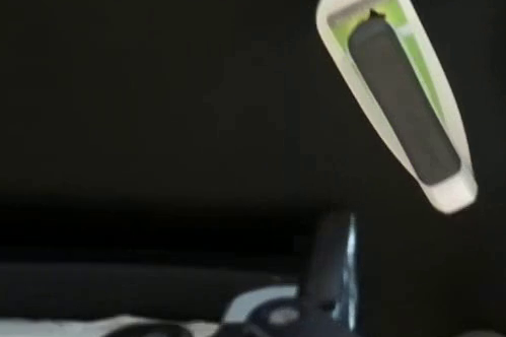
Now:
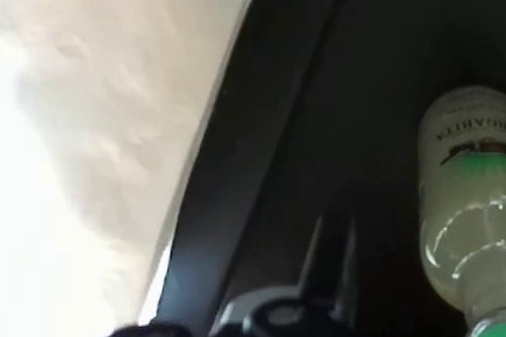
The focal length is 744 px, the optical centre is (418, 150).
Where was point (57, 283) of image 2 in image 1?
out of view
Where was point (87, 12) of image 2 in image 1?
out of view
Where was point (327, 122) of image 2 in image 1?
out of view
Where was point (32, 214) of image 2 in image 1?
out of view
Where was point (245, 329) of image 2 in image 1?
on the gripper
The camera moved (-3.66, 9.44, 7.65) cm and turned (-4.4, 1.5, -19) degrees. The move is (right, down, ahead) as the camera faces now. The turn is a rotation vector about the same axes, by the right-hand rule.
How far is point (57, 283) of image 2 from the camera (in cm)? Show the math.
Match in image 1: out of view, so can't triangulate
Depth ≈ 25.9 cm
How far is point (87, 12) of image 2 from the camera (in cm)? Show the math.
Match in image 1: out of view, so can't triangulate
Depth ≈ 22.3 cm
